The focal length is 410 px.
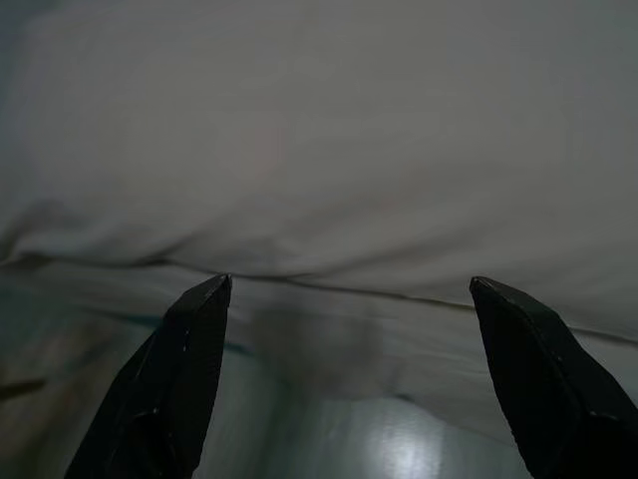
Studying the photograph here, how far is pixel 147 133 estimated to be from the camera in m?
0.259

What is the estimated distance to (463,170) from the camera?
0.741ft

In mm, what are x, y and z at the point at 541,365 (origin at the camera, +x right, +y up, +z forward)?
(43, -25, 77)

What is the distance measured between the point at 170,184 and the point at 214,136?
4.2 cm

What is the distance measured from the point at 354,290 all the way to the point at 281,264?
65 mm

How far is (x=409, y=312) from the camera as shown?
30.0cm

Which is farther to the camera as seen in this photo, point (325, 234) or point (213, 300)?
point (325, 234)

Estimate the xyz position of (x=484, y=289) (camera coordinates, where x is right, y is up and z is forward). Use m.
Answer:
(0.044, -0.014, 0.105)

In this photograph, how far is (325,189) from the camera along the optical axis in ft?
0.785

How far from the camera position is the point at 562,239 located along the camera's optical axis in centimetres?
22.1

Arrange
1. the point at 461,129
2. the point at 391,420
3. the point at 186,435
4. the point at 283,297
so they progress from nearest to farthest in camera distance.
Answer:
the point at 186,435 < the point at 461,129 < the point at 283,297 < the point at 391,420

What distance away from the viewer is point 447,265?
0.237 meters

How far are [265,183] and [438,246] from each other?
11.0 centimetres

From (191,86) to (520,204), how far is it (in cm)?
21.5

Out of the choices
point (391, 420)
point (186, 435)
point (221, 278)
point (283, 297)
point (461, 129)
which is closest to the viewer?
point (186, 435)

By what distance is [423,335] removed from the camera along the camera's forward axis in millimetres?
306

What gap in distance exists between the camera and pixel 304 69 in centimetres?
25.3

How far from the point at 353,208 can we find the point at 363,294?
0.288ft

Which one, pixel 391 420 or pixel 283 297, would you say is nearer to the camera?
pixel 283 297

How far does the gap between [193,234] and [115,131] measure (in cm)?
8.6

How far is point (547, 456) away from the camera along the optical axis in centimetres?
7.7

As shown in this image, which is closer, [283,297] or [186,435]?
[186,435]

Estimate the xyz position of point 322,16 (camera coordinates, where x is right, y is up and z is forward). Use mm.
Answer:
(3, 148, 267)
